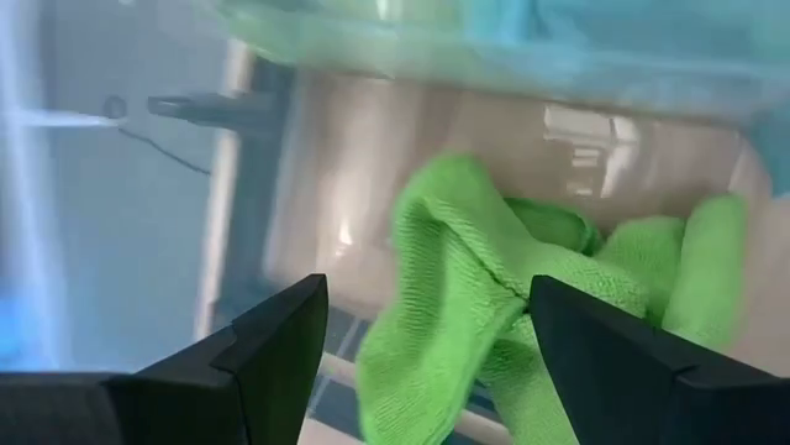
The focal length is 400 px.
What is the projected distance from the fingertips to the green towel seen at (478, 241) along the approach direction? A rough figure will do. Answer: about 0.04 meters
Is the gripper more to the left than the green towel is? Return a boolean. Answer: true
